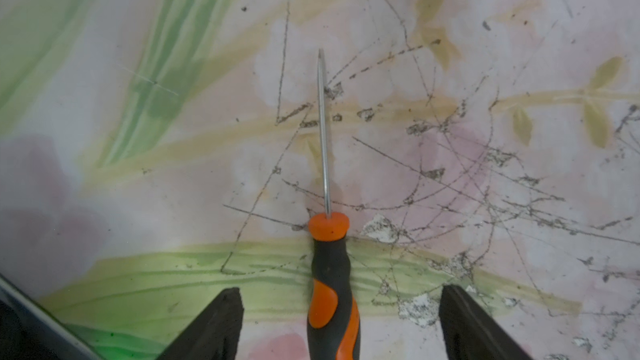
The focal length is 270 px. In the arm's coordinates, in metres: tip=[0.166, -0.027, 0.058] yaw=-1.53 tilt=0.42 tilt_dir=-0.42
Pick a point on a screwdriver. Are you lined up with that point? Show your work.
Screwdriver: pixel (333, 315)
Going straight down, the gripper lands at: (329, 262)
Offset right in the picture ≈ 0.001 m
Offset up in the picture ≈ -0.022 m
Picture right, in the arm's axes = (cos(yaw), sin(yaw)) = (cos(-1.53), sin(-1.53)) = (0.041, -0.999)
Picture up, in the arm's axes = (-sin(yaw), cos(yaw)) = (0.999, 0.041)
Move = offset right · picture right + offset up · picture up = 0.001 · (0.041, -0.999) + (-0.022) · (0.999, 0.041) = (-0.022, -0.002) m
Target = tip + move = (0.166, -0.027) + (-0.022, -0.002) = (0.144, -0.029) m
Distance to move = √((-0.022)² + (-0.002)²) = 0.022 m
Lined up (within 0.02 m)? 0.022 ≥ 0.02, so no
